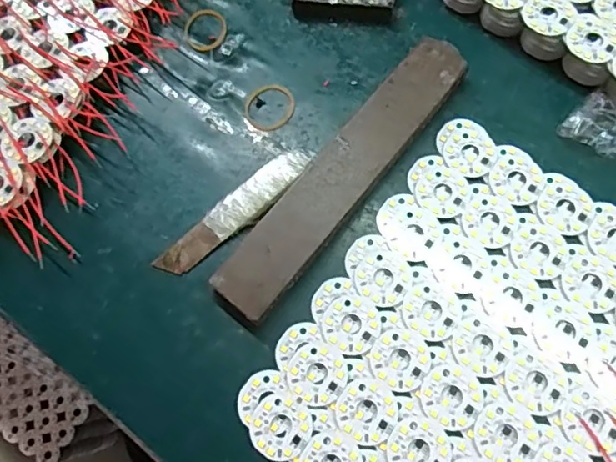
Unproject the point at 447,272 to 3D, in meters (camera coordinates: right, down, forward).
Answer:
(0.077, 0.022, 0.308)

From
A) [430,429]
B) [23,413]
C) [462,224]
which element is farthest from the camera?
[23,413]

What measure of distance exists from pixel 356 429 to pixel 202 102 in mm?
215

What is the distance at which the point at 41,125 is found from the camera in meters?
0.342

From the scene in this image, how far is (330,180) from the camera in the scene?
0.316 m

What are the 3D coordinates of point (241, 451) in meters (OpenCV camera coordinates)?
(-0.033, 0.110, 0.291)

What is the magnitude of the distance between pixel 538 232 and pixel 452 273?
5.5 centimetres

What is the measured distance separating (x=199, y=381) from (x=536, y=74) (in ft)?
0.893

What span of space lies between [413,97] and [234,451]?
0.218m

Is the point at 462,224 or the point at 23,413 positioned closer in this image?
the point at 462,224

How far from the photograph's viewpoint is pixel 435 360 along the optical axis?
295mm

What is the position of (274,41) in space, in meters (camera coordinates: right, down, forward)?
(-0.022, -0.128, 0.369)

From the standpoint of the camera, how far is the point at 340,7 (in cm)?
36.7

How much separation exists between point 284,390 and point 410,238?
0.350 ft

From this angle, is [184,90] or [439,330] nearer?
[439,330]

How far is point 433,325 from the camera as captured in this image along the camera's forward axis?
0.984 ft

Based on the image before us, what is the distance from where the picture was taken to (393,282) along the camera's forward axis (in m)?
0.309

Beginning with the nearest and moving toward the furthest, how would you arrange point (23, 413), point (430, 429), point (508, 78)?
1. point (430, 429)
2. point (508, 78)
3. point (23, 413)

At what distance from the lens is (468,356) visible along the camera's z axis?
293 millimetres

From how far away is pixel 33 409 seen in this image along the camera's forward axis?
2.567 ft

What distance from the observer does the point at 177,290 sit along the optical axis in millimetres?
321

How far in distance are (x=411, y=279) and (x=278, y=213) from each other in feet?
0.268

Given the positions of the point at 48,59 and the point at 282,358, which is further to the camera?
the point at 48,59
